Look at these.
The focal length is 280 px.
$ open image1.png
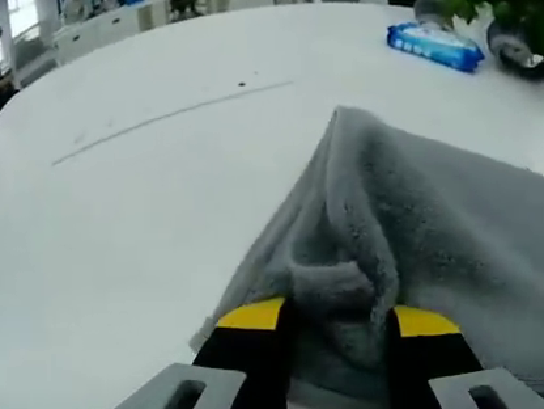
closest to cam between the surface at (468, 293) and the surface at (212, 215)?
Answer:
surface at (468, 293)
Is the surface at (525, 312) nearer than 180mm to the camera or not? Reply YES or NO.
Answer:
YES
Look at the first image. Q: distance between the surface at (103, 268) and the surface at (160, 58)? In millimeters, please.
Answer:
391
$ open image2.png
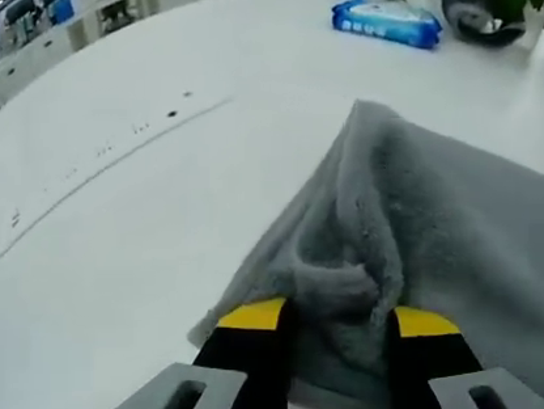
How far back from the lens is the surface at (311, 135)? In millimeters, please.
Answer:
200
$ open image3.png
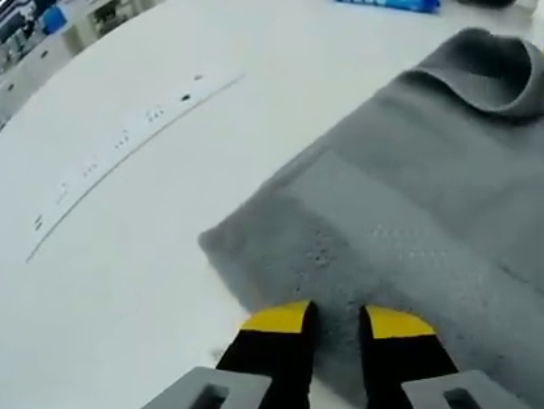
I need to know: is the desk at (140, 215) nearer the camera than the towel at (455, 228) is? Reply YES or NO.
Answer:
NO
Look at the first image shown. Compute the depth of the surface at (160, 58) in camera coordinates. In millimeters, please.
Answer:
403
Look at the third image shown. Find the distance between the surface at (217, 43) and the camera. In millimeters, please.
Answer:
301
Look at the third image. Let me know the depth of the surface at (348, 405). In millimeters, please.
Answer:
97
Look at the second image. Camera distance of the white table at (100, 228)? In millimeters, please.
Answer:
168
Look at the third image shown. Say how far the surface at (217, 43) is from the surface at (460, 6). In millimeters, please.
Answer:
411
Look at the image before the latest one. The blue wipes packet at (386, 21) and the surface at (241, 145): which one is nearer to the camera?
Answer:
surface at (241, 145)
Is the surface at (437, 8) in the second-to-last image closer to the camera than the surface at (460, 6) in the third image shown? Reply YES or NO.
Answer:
NO
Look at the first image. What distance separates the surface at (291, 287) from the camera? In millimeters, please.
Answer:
115
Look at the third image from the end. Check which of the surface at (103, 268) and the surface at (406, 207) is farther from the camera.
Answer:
surface at (103, 268)
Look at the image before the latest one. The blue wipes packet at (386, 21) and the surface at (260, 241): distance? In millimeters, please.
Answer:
357
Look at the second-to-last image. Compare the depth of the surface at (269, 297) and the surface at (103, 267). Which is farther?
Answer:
surface at (103, 267)
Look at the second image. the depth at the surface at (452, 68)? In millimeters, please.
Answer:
269
